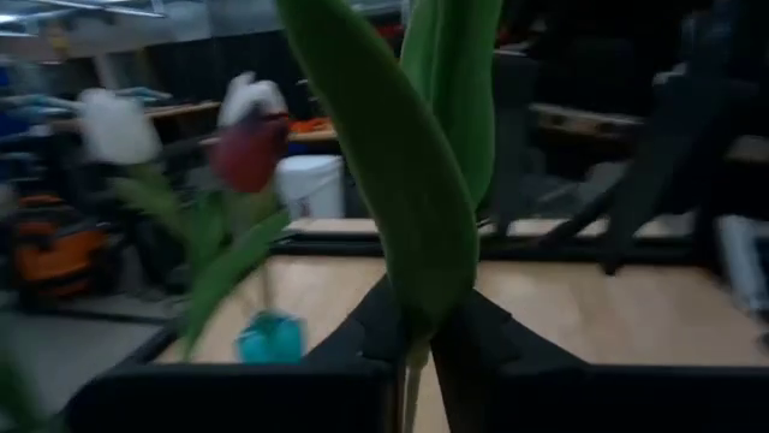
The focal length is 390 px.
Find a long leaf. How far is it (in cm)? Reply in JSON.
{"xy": [404, 168], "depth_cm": 7.9}
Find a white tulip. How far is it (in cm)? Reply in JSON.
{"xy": [118, 130], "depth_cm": 24.2}
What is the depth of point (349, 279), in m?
0.649
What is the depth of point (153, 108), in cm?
349.6
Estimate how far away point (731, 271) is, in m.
0.513
